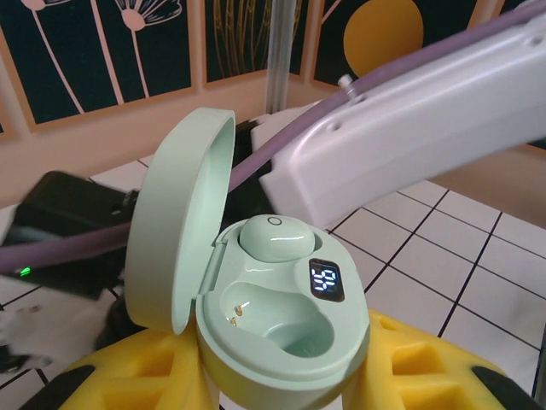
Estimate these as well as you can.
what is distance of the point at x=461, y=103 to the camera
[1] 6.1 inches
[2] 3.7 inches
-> [1]
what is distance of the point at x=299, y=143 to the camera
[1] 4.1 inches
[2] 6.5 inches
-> [2]
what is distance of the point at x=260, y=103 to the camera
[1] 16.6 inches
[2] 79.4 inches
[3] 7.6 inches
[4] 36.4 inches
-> [4]
